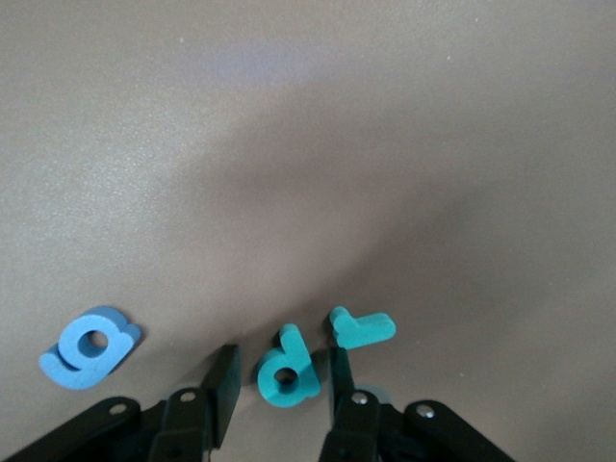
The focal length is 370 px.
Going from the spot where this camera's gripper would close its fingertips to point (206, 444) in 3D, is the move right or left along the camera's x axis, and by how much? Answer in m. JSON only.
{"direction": "left", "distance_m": 0.018}

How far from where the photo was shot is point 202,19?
0.138m

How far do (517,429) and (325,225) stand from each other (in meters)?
0.140

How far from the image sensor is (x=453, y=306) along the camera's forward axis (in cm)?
16.7

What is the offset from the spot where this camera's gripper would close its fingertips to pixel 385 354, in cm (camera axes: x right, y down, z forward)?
(4.4, -0.5, 0.3)

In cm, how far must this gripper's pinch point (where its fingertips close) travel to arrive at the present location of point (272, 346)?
1.3

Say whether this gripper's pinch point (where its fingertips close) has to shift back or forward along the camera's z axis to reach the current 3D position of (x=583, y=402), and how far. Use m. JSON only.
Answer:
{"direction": "forward", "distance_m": 0.019}

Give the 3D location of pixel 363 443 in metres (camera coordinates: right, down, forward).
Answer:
(0.013, 0.051, 0.089)

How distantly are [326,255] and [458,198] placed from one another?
6.2cm

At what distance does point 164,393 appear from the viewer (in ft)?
0.518

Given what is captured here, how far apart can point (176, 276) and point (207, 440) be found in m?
0.064

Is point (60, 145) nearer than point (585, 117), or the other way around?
point (60, 145)

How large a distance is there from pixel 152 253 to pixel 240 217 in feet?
0.124

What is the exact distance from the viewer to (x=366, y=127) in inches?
5.94

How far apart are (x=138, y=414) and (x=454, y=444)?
9.0cm

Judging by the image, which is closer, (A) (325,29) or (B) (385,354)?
(A) (325,29)

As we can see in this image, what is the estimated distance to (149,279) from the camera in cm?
15.0

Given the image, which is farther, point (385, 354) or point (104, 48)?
point (385, 354)

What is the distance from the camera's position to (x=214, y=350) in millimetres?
158

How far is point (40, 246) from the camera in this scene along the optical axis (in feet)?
0.471

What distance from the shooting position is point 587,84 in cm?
15.8

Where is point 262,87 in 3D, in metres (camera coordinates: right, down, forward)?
(-0.019, -0.056, 0.144)

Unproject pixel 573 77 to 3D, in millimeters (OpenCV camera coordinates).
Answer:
(112, -66, 157)

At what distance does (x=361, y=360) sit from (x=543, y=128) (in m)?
0.128

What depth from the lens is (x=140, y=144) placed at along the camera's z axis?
142mm
